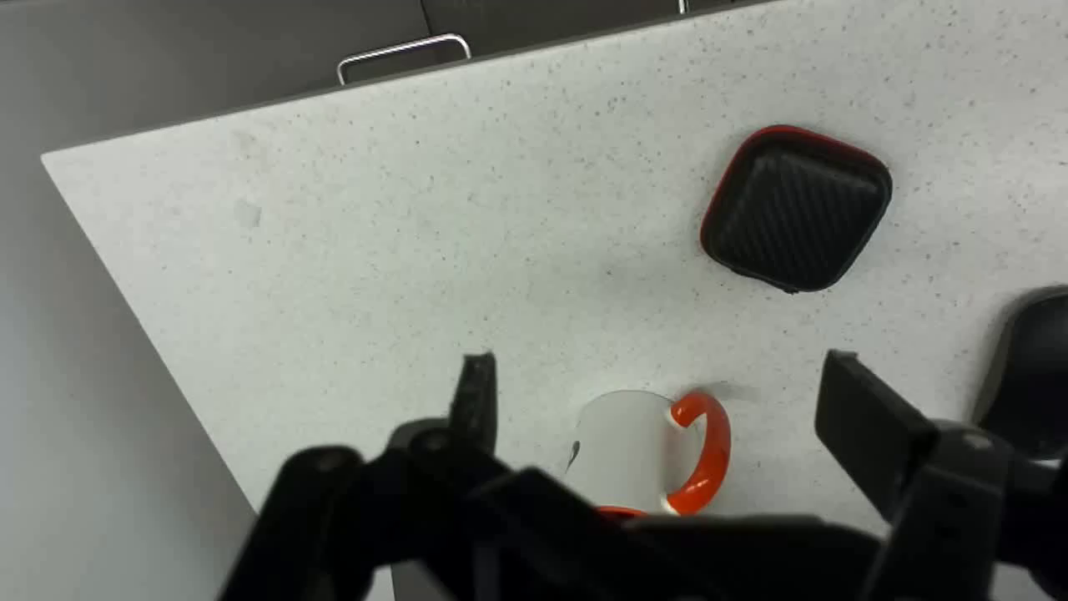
Which of the black mouse or the mug cup could be slid left, as the camera sees it, without getting any closer to the other?
=> the mug cup
Which way, left or right in the camera view, would the black mouse need to slide to close the horizontal gap with the mug cup?
=> left
